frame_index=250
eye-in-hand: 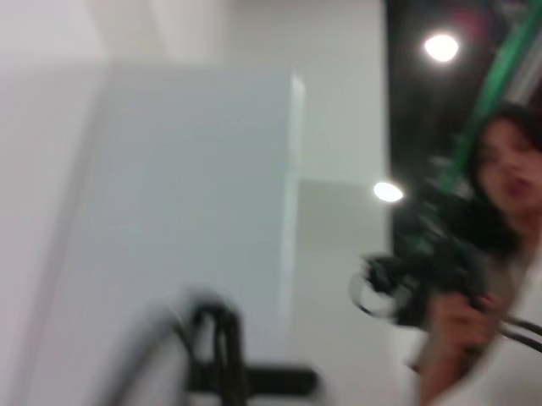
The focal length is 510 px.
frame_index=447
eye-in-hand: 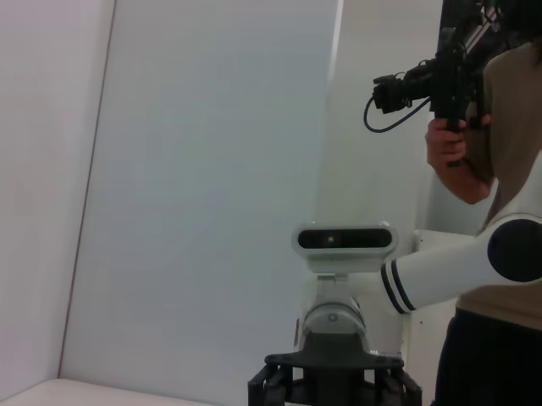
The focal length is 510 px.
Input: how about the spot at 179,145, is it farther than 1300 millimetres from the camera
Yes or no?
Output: no
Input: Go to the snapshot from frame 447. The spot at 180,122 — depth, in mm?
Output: The spot at 180,122 sits about 800 millimetres away.
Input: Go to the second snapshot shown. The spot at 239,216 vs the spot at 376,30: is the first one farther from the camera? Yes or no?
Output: no
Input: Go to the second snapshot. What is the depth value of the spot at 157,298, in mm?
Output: Maybe 797 millimetres.
